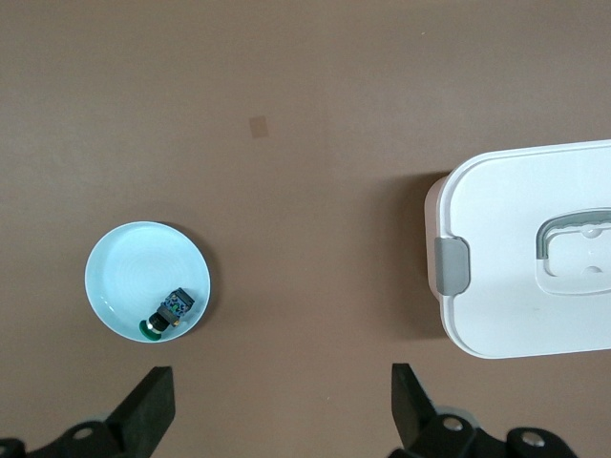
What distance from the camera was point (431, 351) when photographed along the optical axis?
581 mm

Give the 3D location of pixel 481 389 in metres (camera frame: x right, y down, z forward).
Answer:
(0.278, 0.252, 0.590)

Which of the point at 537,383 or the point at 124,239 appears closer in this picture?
the point at 124,239

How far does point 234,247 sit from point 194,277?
7.6cm

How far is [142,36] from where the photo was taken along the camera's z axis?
51.6 cm

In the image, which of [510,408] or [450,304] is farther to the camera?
[510,408]

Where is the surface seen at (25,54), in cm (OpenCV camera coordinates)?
(-40.0, -25.2, 51.9)

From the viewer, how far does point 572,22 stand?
0.517m

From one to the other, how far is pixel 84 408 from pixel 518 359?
27.60 inches

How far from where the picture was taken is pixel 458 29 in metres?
0.517

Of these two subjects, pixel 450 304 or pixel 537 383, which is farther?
pixel 537 383

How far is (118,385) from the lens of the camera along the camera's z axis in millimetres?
587

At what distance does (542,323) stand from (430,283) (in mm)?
149

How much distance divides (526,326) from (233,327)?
0.398 meters

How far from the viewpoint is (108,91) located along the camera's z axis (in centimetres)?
52.6

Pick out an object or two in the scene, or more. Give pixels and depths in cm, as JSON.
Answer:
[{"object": "green cap", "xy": [149, 331], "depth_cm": 54.3}, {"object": "light blue plate", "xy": [135, 271], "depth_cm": 55.9}, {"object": "white box", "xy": [534, 248], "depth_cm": 40.1}]

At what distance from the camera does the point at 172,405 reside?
147mm

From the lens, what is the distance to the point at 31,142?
0.535 meters
